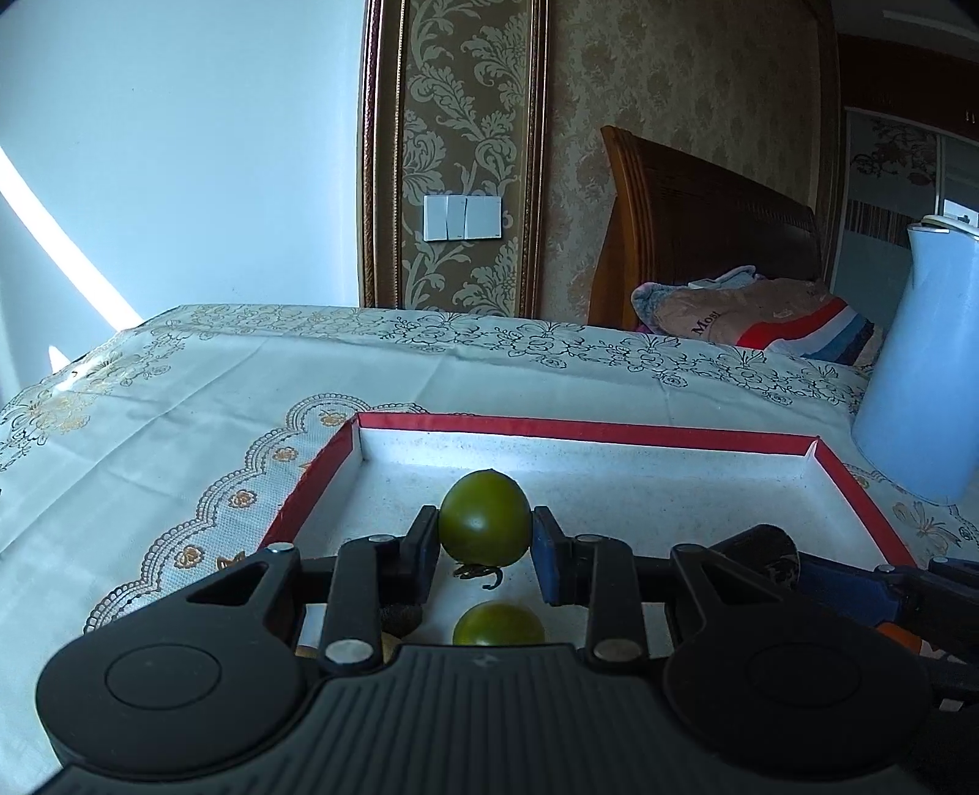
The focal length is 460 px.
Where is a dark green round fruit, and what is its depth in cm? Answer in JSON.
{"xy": [484, 514], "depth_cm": 14.1}
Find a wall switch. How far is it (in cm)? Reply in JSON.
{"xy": [433, 205], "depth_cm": 80.8}
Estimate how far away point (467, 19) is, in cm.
66.0
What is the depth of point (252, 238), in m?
0.705
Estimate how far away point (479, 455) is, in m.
0.274
